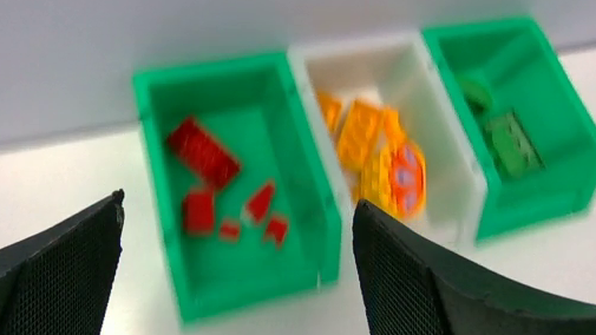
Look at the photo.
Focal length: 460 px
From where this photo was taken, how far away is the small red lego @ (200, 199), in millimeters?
Maybe 353 millimeters.
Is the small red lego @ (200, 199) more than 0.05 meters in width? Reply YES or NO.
NO
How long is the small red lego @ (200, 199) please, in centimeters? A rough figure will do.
around 3 centimeters
